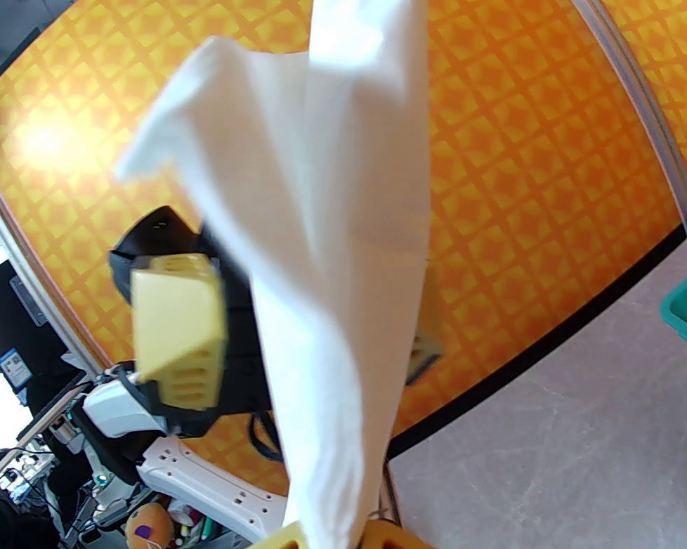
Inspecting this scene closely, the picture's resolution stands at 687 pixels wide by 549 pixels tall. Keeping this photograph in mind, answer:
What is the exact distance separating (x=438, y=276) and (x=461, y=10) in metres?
0.43

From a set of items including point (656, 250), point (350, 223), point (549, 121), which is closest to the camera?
point (350, 223)

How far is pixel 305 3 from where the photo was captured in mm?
613

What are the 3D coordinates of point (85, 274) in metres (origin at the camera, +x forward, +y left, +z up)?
(0.665, 0.408, 0.003)

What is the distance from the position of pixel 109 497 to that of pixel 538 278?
120.0 centimetres

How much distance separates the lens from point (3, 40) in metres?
2.07

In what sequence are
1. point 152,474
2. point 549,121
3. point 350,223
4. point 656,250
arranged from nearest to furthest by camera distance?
1. point 350,223
2. point 152,474
3. point 549,121
4. point 656,250

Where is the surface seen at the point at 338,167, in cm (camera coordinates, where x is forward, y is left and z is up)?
(6.7, 0.1, 1.5)

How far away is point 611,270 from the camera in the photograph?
28.78 inches

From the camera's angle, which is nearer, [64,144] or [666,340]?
[666,340]

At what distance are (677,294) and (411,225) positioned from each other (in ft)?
1.65

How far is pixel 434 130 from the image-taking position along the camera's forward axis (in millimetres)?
670

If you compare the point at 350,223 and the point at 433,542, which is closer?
the point at 350,223

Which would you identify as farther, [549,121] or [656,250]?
[656,250]

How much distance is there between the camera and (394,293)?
72mm

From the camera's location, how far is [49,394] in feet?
2.48

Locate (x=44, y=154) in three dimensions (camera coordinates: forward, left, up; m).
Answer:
(0.619, 0.476, 0.199)

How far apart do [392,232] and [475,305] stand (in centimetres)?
69.0

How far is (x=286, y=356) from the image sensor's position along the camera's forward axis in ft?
0.23

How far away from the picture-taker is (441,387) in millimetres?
752

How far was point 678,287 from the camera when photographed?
0.43 metres

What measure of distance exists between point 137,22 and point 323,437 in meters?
0.74

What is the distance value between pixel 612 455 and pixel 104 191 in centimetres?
77.0
